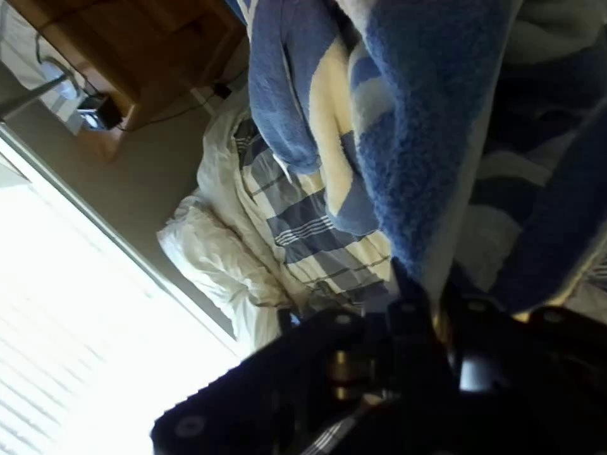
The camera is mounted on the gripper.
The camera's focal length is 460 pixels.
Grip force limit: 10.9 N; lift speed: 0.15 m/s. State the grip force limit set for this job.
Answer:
The grip force limit is 10.9 N.
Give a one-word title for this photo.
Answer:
Bedroom
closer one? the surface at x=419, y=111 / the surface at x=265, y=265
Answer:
the surface at x=419, y=111
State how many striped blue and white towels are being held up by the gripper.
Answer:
One striped towel is being held up.
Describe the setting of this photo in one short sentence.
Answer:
It is a bedroom with a bed beside a bright window.
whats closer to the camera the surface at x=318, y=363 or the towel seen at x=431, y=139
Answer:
the surface at x=318, y=363
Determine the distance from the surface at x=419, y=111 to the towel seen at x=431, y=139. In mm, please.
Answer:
approximately 10mm
